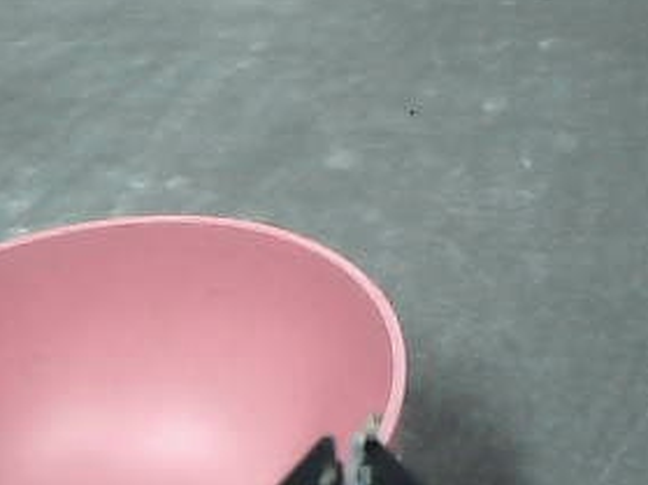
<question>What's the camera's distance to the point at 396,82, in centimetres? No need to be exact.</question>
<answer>55 cm.</answer>
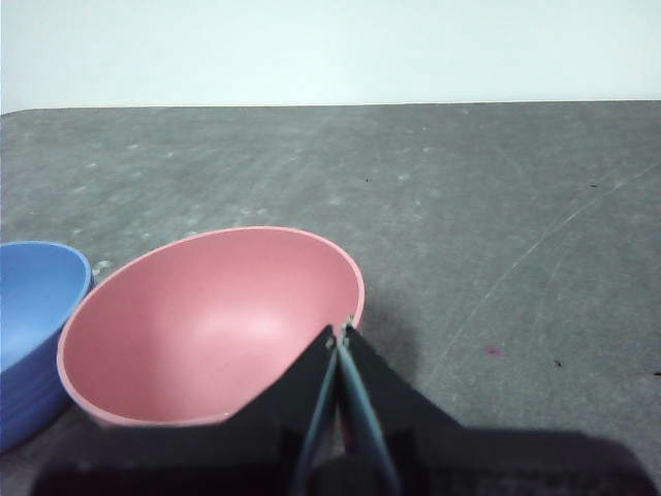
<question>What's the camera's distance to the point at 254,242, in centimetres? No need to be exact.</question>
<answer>29 cm.</answer>
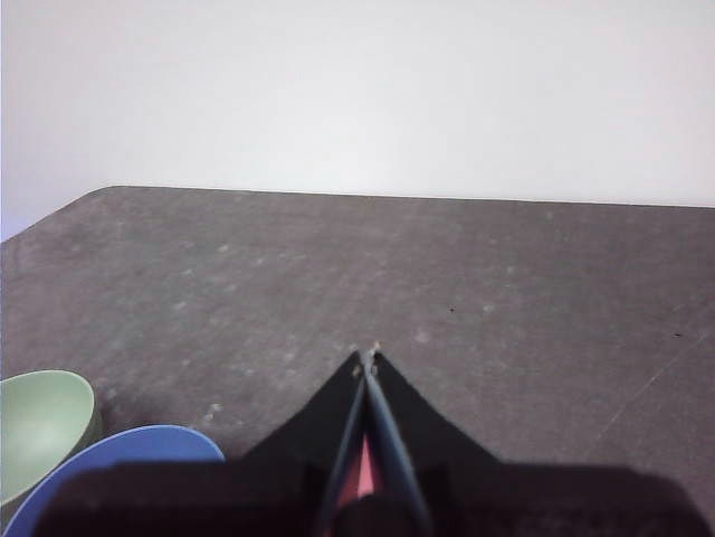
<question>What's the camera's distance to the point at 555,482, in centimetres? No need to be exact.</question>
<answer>6 cm.</answer>
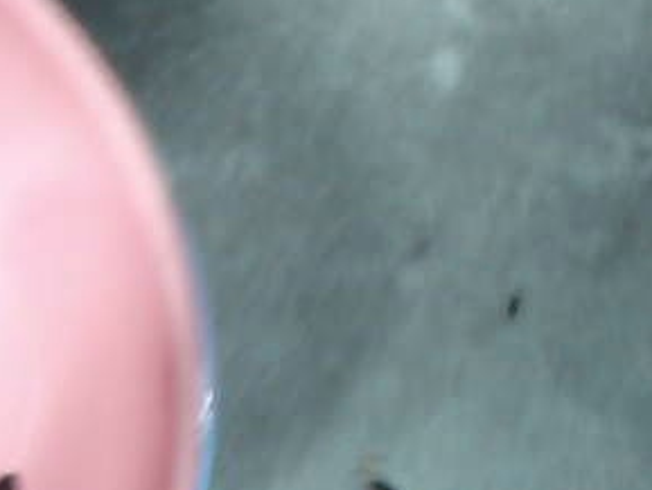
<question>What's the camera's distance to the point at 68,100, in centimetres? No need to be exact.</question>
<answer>18 cm.</answer>
